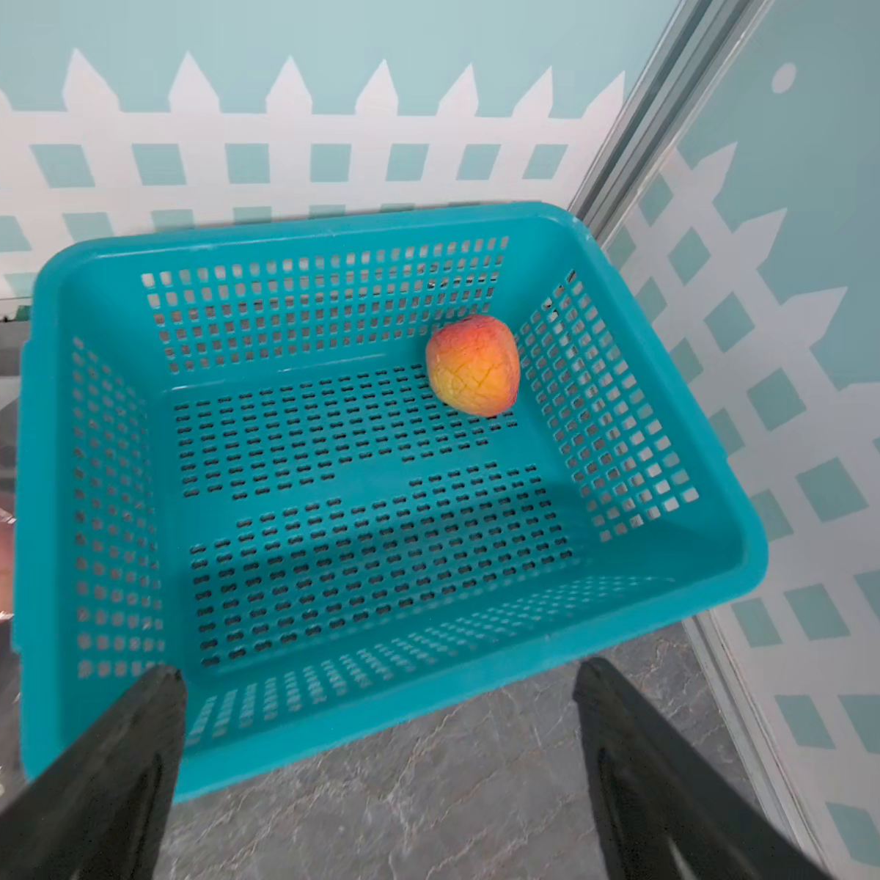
Find the left/right offset of the teal perforated plastic basket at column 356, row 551 relative to the tips of the gripper.
-> 0.017 metres left
Find the left/right offset of the yellow peach relative to the tips of the gripper.
(1) 0.064 metres left (2) 0.064 metres right
-> (2) 0.064 metres right
How far in the gripper's pointing direction does the yellow peach lie beyond the fingertips?
(1) 0.149 metres (2) 0.263 metres
-> (2) 0.263 metres
